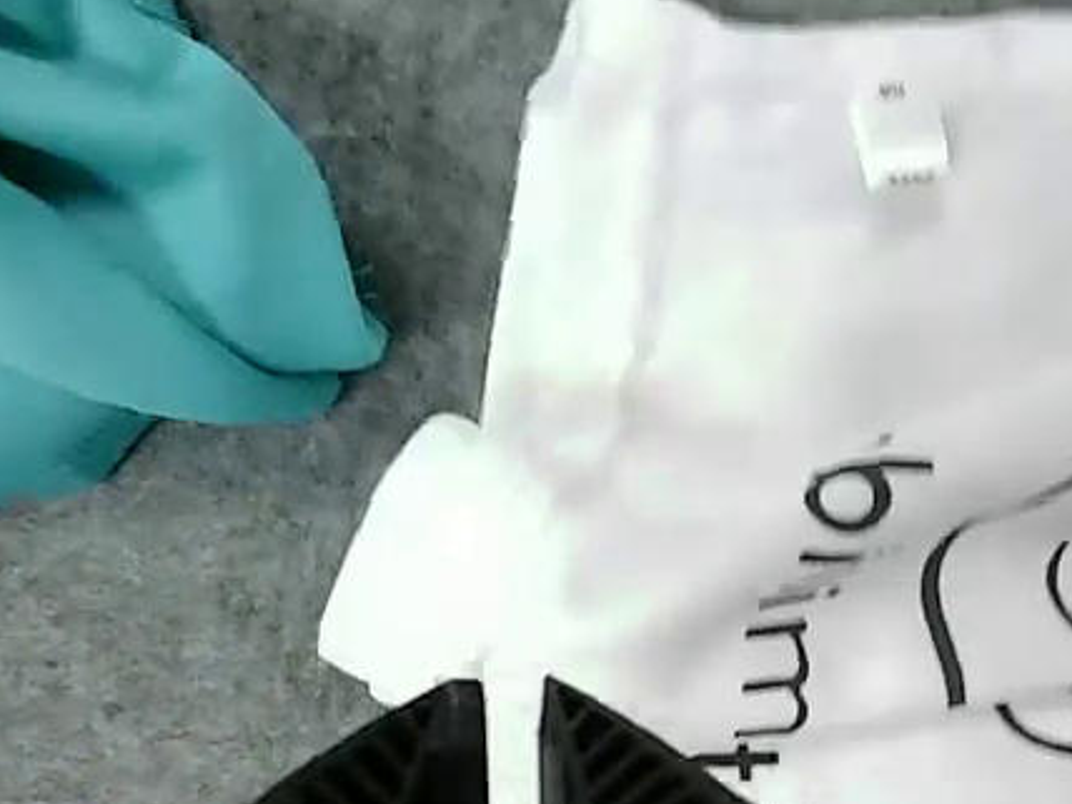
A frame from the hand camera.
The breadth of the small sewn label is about 16 millimetres.
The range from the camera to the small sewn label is 208 millimetres.
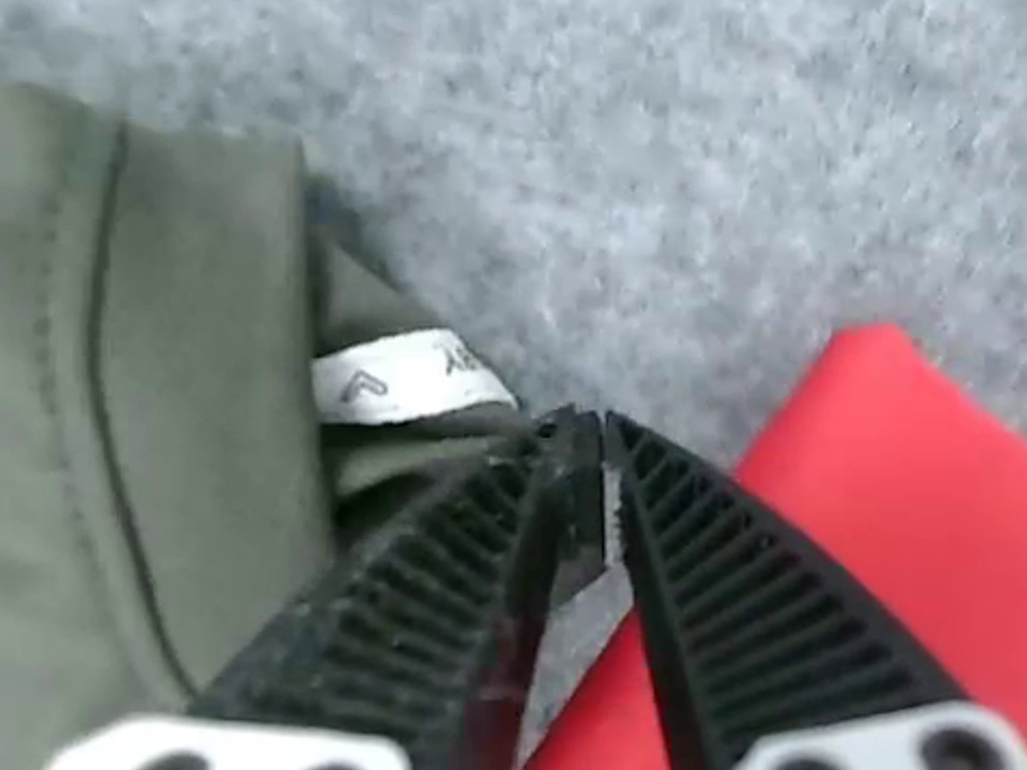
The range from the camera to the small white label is 115 millimetres.
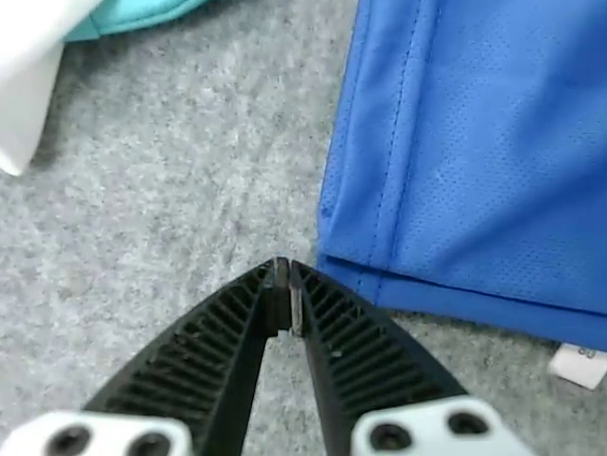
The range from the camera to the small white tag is 134 millimetres.
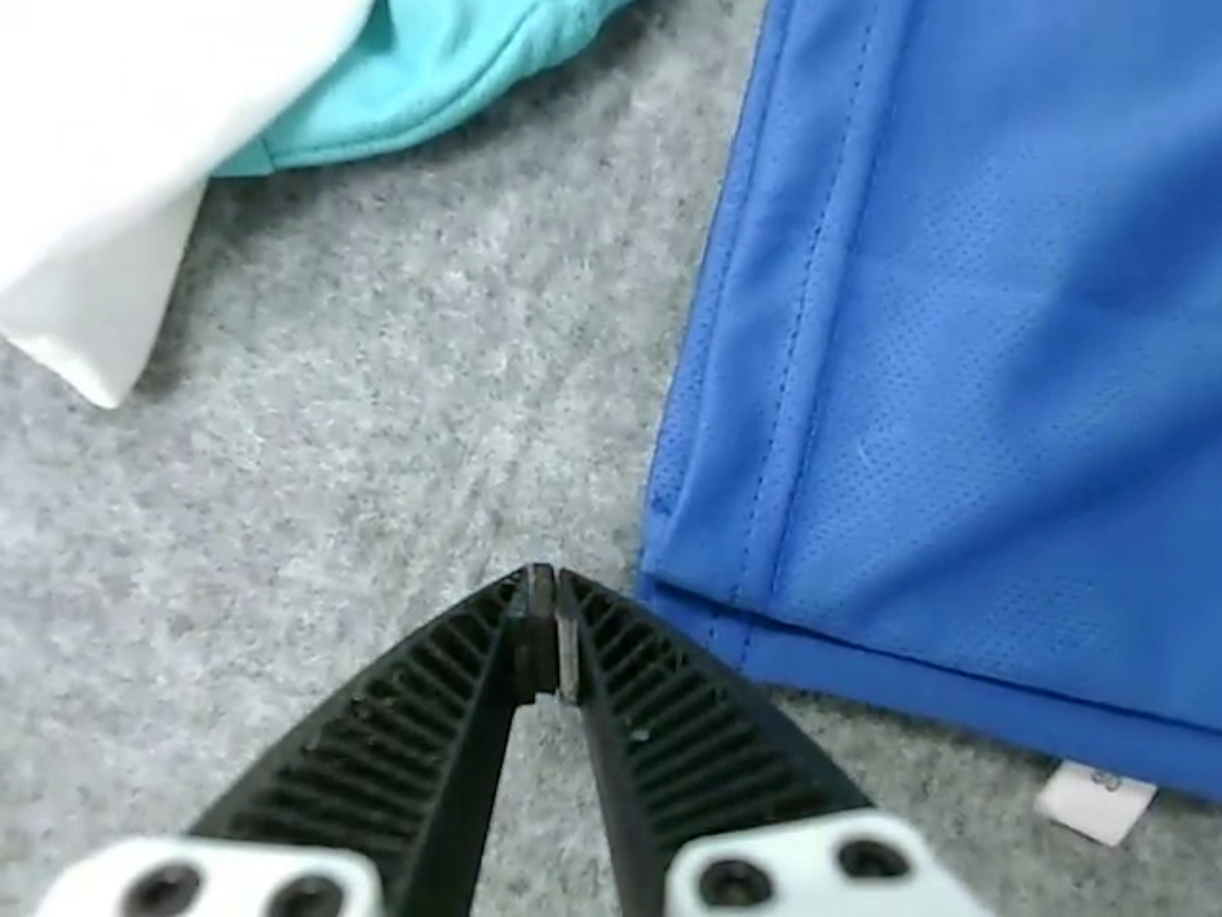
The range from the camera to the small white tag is 133 millimetres.
